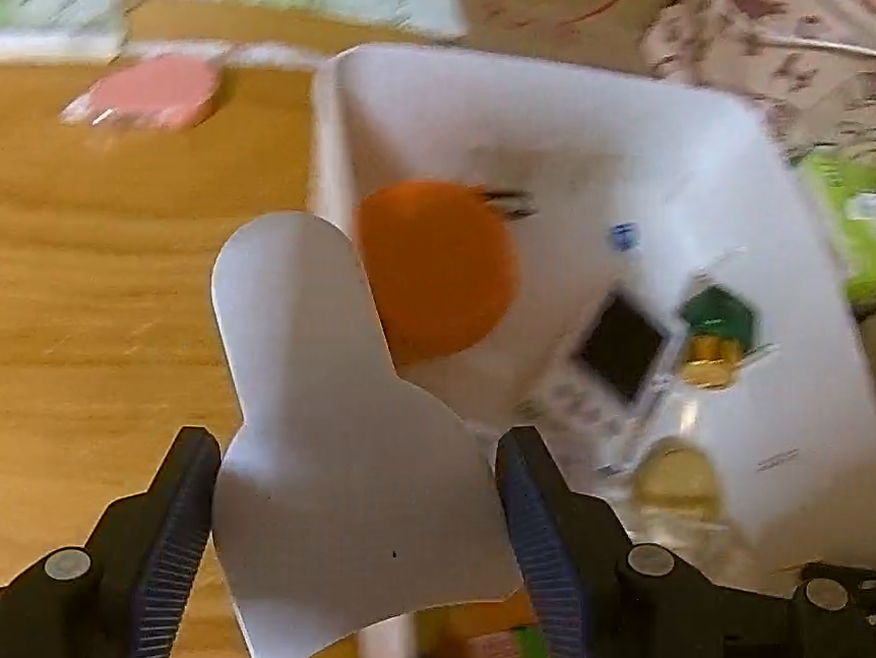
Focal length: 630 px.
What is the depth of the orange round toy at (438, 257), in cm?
26.1
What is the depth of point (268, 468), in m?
0.105
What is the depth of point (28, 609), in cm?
6.2
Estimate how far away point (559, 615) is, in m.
0.075
